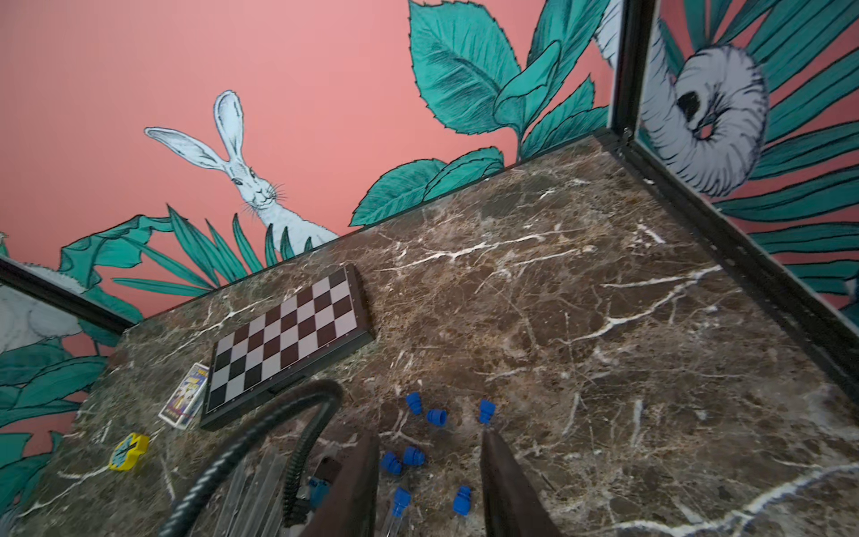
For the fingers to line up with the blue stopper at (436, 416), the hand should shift 1.1 cm right.
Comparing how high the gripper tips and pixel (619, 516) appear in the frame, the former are higher.
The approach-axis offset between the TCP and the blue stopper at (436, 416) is 17.3 cm.
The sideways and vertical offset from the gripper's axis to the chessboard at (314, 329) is 17.3 cm left and 18.7 cm down.
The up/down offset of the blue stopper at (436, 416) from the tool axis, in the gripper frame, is 19.3 cm down.
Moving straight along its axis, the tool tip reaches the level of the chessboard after 31.6 cm.
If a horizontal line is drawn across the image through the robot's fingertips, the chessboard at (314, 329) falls above it.
